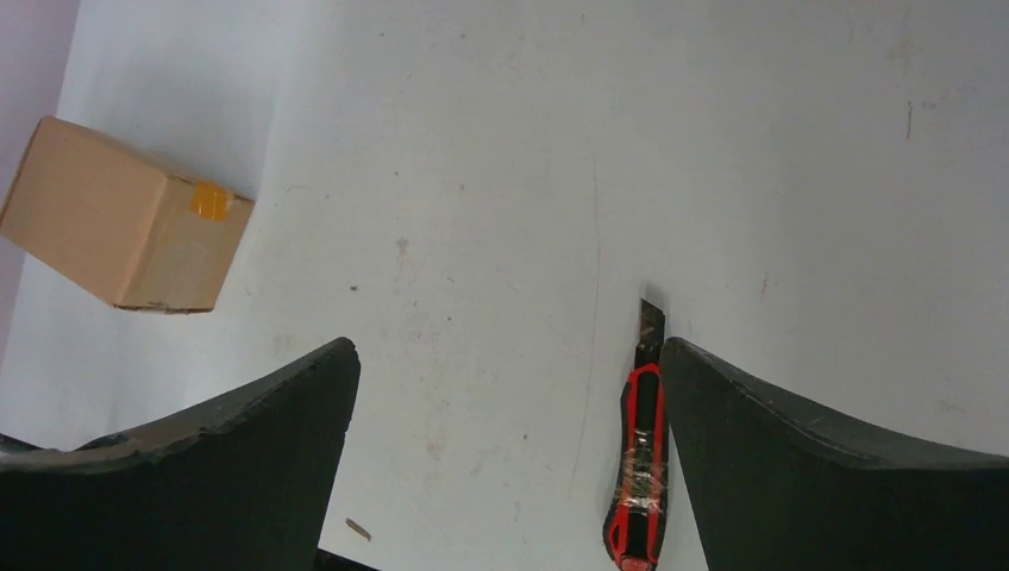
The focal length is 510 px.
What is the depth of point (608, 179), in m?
0.390
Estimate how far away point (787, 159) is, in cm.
35.3
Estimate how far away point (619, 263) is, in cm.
38.1
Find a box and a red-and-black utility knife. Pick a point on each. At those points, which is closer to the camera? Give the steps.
Box: at (131, 225), depth ≈ 41.2 cm
Red-and-black utility knife: at (635, 518), depth ≈ 34.1 cm
Comparison: 34.1 < 41.2
Closer to the camera: red-and-black utility knife
